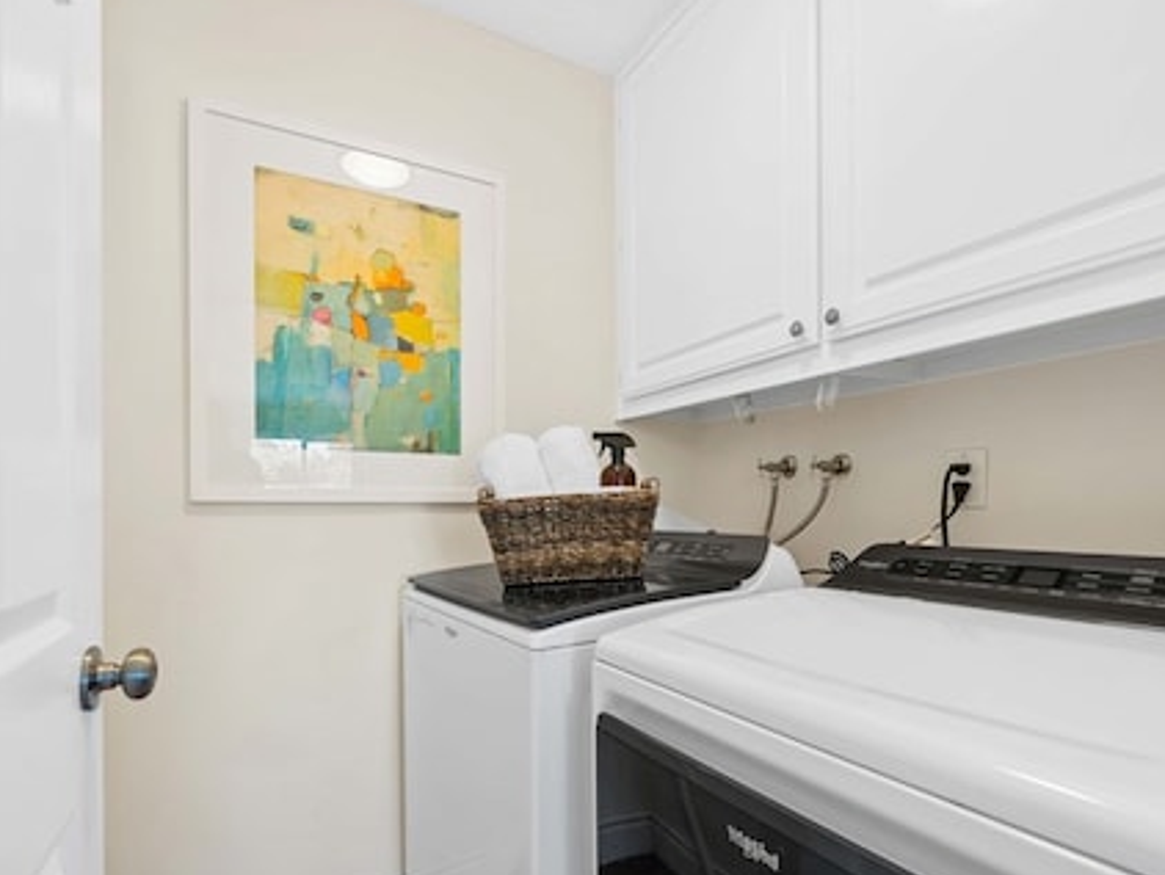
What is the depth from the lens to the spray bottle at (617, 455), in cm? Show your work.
Edge pixels: (614, 430), (614, 486)
Real size across the line of sight ≈ 13.1 cm
Size in the image = 486 - 430 = 56 px
Focal length ≈ 640 px
Distance from the camera = focal length · real size / size in the image = 640 · 13.1 / 56 = 149.7 cm
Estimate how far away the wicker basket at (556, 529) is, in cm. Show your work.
Edge pixels: (477, 513), (658, 505)
Real size across the line of sight ≈ 35.0 cm
Size in the image = √((658 - 477)² + (513 - 505)²) = 181 px
Distance from the camera = focal length · real size / size in the image = 640 · 35.0 / 181 = 123.8 cm
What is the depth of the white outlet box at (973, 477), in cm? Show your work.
Edge pixels: (966, 446), (971, 509)
Real size across the line of sight ≈ 12.8 cm
Size in the image = √((971 - 966)² + (509 - 446)²) = 63 px
Distance from the camera = focal length · real size / size in the image = 640 · 12.8 / 63 = 130.0 cm
